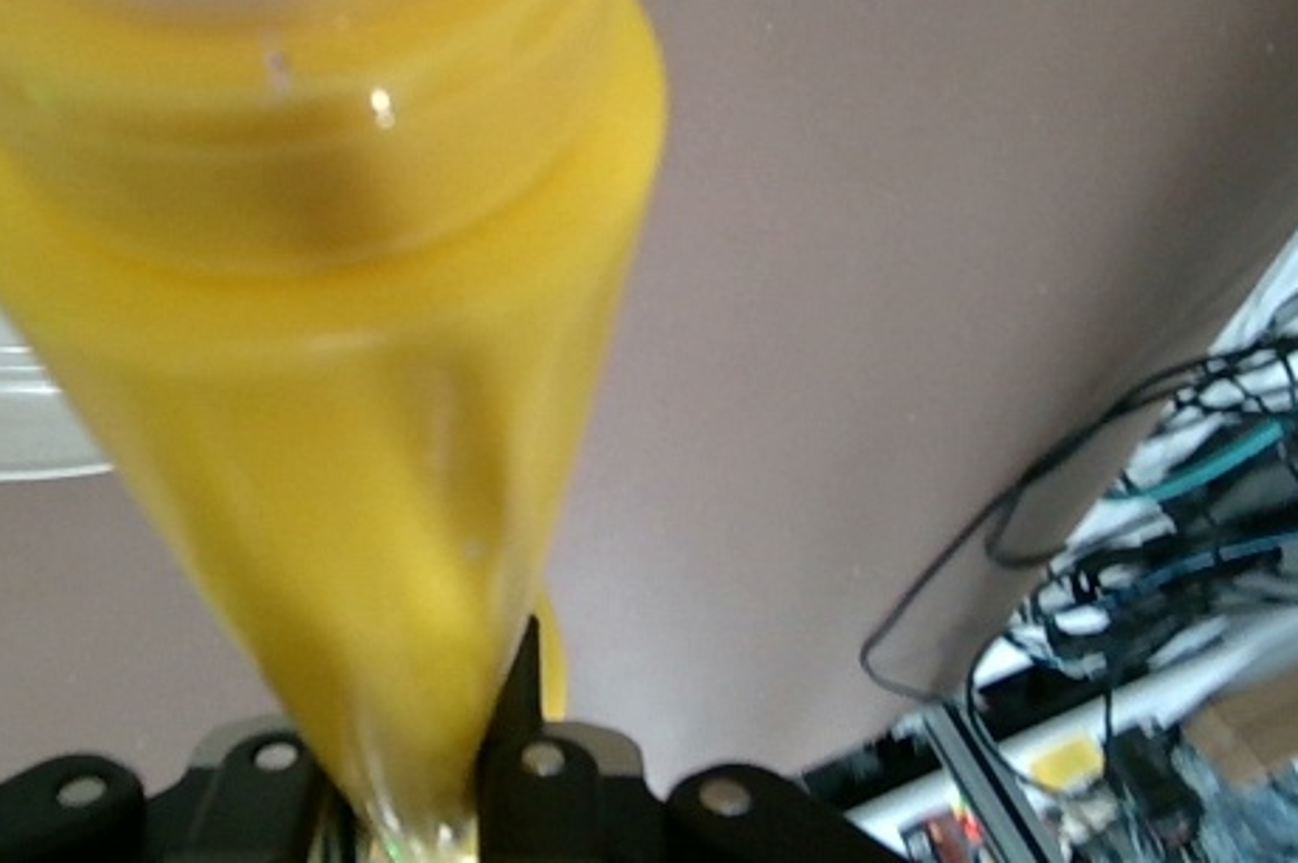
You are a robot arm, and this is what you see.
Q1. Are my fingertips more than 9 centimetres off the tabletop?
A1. yes

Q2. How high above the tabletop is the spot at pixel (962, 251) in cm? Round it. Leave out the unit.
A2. 0

